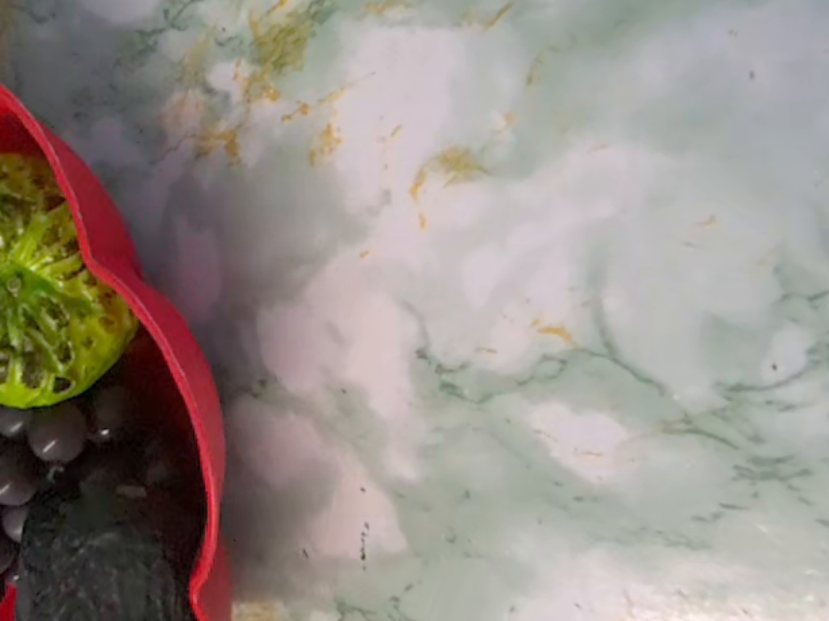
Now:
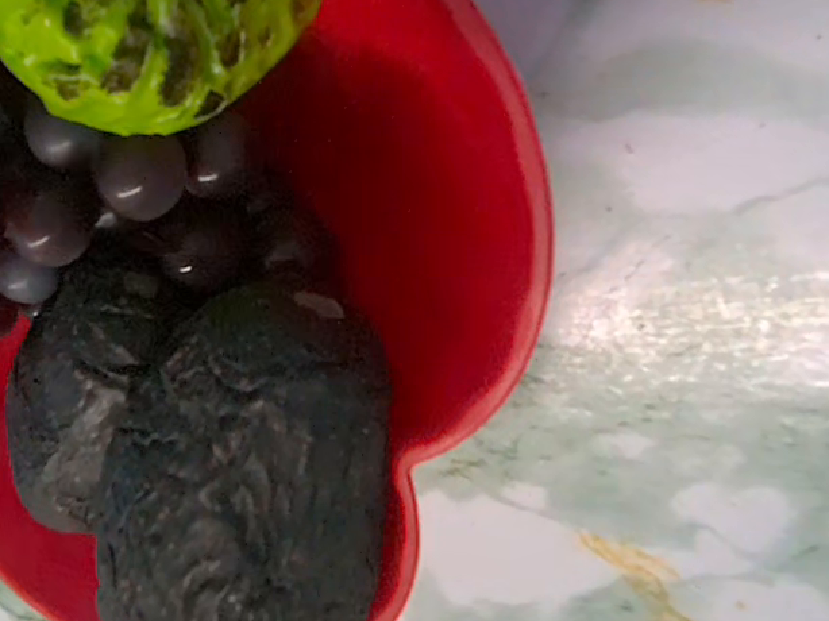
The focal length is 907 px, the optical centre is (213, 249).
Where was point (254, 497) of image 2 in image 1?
moved
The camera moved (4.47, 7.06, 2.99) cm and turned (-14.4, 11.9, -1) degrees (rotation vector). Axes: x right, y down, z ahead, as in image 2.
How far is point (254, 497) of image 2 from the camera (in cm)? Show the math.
In image 1: it moved, so can't triangulate
Estimated depth ≈ 14.4 cm
